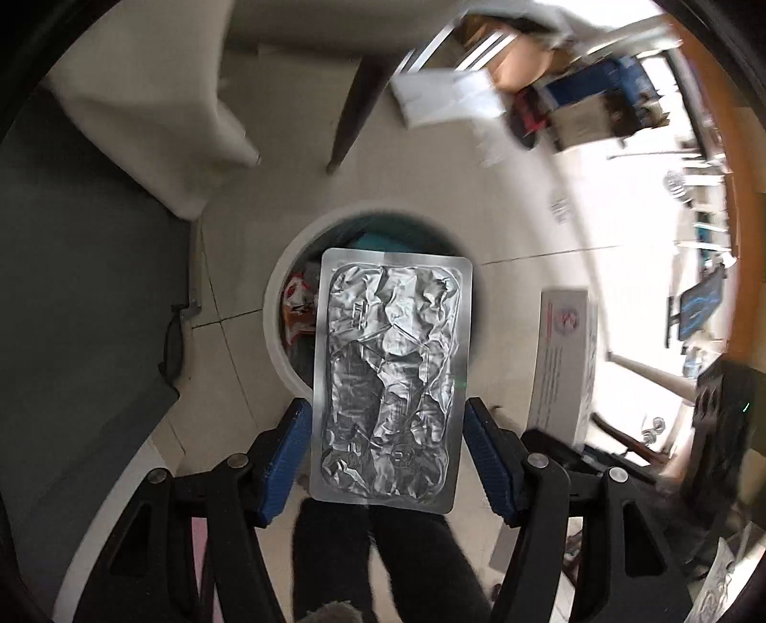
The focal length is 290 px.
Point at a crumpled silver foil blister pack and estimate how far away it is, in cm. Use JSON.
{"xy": [390, 379], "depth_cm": 13.3}
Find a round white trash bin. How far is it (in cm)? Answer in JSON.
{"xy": [278, 347], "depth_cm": 27.9}
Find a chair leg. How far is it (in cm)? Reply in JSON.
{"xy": [354, 106], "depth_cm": 22.7}
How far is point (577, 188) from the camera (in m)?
0.647
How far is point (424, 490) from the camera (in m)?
0.125
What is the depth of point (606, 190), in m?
0.684
